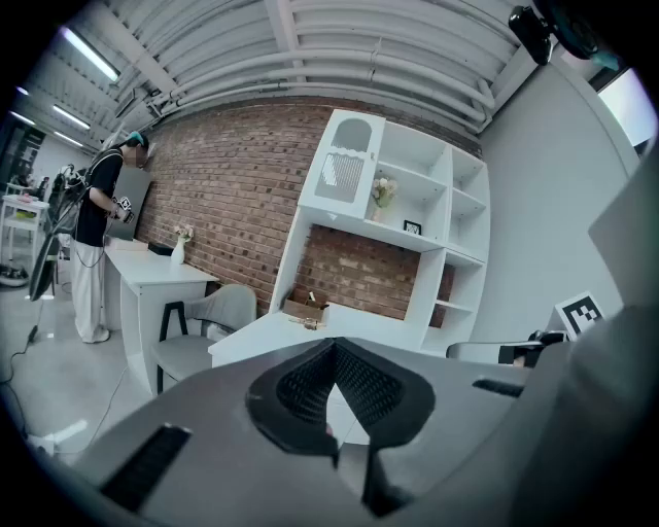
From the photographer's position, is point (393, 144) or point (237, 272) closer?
point (393, 144)

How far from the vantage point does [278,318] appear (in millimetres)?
660

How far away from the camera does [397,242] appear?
82.5 cm

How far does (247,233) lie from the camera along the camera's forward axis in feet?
3.36

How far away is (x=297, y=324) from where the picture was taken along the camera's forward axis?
0.66 meters

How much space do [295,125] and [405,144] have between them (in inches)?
36.10

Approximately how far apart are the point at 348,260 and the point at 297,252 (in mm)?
334

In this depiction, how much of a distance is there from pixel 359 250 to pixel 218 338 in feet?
3.65

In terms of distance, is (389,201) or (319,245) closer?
(389,201)

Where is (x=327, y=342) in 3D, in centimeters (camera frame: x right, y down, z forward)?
(-0.2, 5.5, 10.0)

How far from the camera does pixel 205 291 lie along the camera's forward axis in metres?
0.91

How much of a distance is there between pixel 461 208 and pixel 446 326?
737 mm

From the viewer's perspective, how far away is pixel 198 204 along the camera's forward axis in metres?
1.06

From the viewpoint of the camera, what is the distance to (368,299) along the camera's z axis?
3.152 ft

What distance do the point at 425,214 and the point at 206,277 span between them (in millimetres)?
1532

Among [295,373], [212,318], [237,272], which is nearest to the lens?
[295,373]

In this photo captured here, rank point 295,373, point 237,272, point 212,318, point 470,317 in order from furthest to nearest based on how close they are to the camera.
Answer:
point 237,272
point 212,318
point 470,317
point 295,373

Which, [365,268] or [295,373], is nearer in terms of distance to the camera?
[295,373]

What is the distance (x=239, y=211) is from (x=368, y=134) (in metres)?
1.00

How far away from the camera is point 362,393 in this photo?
2.88 inches

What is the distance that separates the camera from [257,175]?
1.04m

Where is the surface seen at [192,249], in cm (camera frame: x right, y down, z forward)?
(-116.0, -11.1, 104.8)

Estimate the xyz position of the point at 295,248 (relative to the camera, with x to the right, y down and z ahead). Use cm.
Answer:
(-18.1, -7.2, 77.6)
